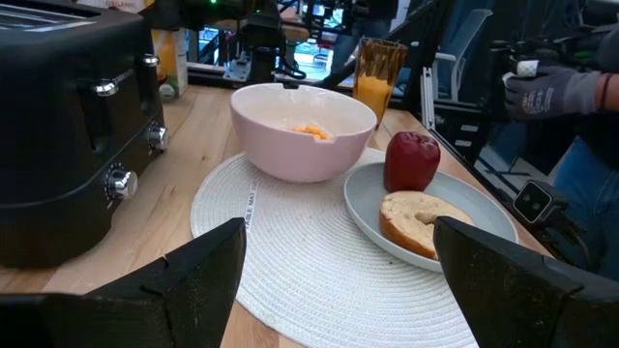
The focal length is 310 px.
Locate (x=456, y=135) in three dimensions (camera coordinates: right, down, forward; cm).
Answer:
(38.3, -11.0, 82.7)

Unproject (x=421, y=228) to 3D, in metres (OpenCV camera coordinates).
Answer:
(0.112, 0.053, 0.323)

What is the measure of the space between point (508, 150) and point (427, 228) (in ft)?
10.895

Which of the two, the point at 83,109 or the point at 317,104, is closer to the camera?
the point at 83,109

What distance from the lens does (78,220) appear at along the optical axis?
24.5cm

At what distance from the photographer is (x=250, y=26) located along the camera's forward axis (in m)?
0.637

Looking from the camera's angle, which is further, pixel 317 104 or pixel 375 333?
pixel 317 104

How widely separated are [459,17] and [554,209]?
3039 mm

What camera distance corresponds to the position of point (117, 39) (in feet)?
0.931

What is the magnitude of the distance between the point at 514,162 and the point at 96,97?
3512 mm

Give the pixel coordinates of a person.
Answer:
(555, 92)

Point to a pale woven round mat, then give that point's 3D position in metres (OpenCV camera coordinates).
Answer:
[289, 280], at (-0.020, 0.090, 0.273)

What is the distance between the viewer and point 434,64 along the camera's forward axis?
0.744 m

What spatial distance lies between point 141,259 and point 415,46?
692mm

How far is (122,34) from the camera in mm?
293

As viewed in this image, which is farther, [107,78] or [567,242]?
[567,242]

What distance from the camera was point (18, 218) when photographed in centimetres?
21.6

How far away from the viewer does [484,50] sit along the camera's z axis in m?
2.671

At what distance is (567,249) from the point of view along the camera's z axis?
372mm
